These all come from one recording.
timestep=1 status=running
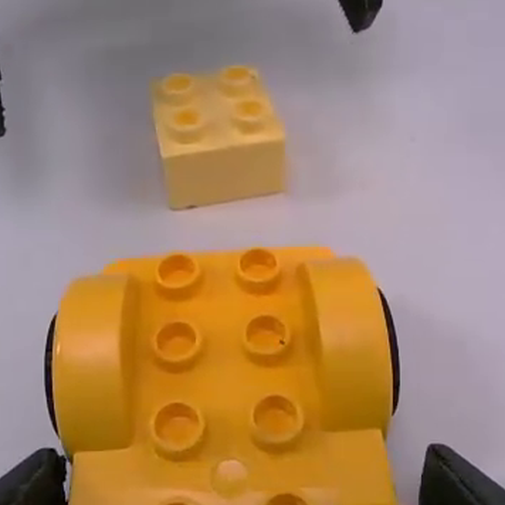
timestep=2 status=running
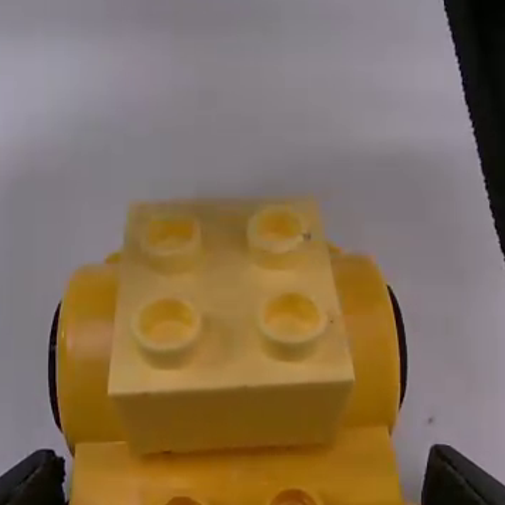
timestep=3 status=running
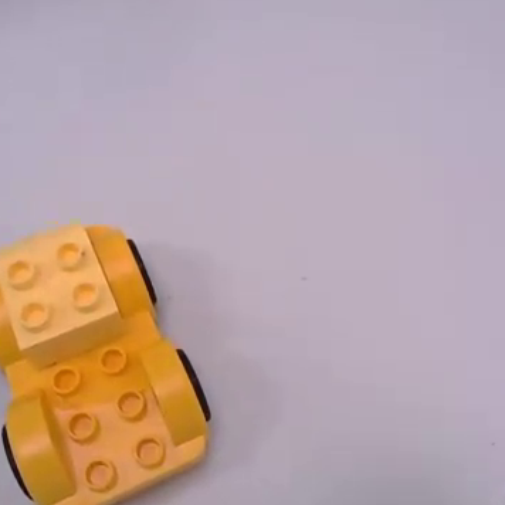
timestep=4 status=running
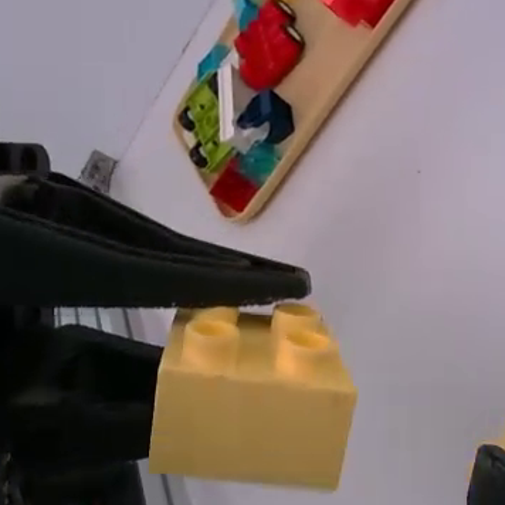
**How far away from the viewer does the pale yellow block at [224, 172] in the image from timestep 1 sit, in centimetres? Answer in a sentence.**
The depth of the pale yellow block at [224, 172] in the image from timestep 1 is 14.7 cm.

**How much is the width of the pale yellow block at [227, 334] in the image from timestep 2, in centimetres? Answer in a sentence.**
The real width of the pale yellow block at [227, 334] in the image from timestep 2 is roughly 3.2 cm.

